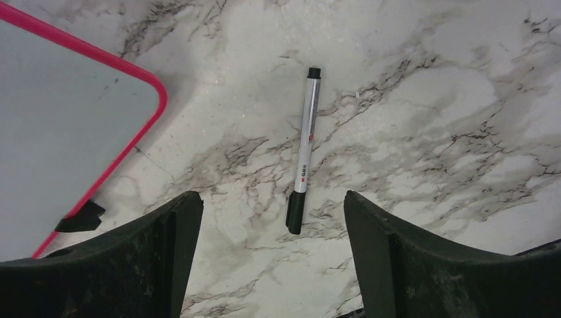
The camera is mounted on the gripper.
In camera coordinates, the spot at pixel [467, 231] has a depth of 26.3cm.
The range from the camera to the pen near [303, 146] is 22.9cm.
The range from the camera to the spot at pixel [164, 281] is 10.0cm.
